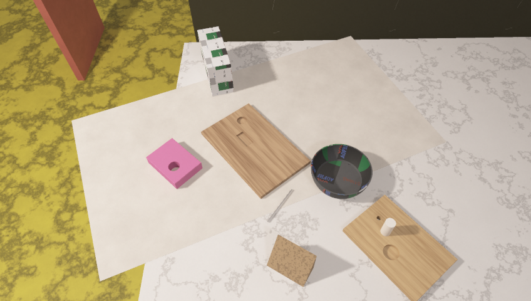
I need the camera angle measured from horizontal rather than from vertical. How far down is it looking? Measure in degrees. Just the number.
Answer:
54
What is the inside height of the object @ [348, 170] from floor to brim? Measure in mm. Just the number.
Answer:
35
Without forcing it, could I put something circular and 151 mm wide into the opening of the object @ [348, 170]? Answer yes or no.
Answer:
No.
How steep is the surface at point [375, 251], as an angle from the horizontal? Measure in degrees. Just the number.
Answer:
0
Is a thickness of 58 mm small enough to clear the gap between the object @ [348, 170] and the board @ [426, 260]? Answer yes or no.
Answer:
No.
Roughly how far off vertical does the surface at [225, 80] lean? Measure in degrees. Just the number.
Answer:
0
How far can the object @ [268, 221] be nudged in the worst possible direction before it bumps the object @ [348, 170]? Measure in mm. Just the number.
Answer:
42
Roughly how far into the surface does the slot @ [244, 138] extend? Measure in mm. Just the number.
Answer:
4
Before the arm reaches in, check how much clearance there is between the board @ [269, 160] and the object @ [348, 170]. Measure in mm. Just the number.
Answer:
14
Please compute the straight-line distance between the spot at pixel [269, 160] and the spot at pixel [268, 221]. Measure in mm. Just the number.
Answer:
121
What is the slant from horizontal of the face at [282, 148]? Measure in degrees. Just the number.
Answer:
0
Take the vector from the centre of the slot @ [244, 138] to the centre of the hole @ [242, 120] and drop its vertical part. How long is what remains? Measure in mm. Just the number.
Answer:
48
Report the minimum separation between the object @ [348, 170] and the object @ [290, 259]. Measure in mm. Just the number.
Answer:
117
